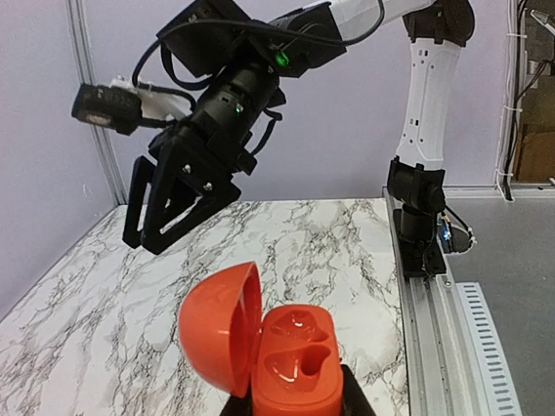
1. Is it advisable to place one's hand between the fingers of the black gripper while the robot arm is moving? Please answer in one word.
No
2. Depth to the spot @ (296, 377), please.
Approx. 7.2cm
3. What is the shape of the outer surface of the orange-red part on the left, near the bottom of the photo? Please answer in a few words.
Rounded, like a dome
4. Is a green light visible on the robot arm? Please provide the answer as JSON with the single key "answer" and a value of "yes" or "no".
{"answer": "yes"}
